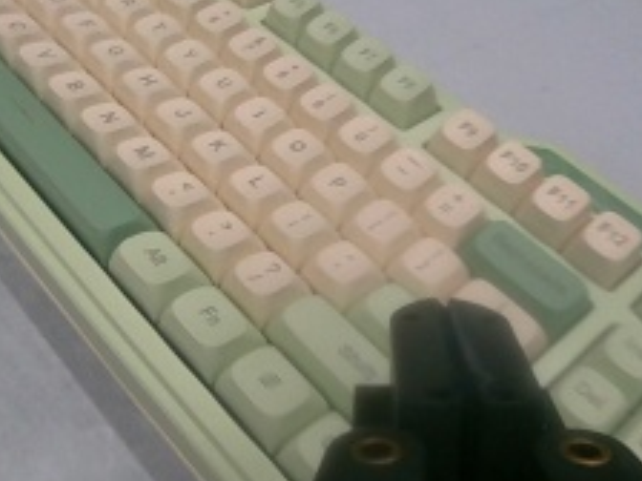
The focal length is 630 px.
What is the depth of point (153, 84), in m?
0.197
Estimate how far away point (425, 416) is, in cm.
7.8
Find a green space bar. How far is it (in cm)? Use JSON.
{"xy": [104, 216], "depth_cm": 16.5}
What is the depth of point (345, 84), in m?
0.214
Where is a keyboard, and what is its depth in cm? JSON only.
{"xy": [233, 178], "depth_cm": 17.8}
